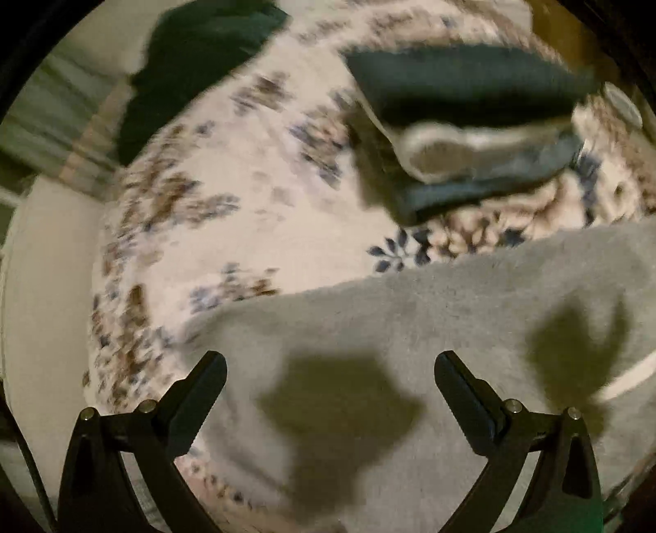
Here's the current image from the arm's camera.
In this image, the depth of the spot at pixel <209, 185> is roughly 443 mm.
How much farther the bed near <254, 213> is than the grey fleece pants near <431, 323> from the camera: 126 mm.
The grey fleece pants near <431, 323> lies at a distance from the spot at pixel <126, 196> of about 1007 mm.
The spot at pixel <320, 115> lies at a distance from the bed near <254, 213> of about 209 mm.
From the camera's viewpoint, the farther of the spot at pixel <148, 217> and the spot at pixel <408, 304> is the spot at pixel <148, 217>.
